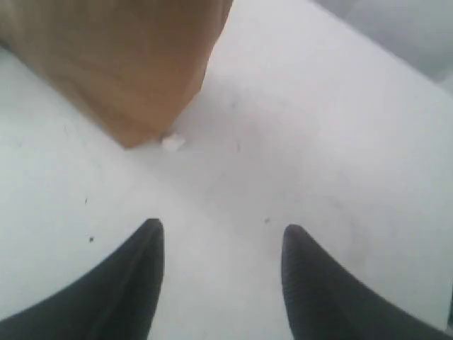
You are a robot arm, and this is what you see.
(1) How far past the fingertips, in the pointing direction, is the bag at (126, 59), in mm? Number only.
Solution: 162
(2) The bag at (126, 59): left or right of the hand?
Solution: left
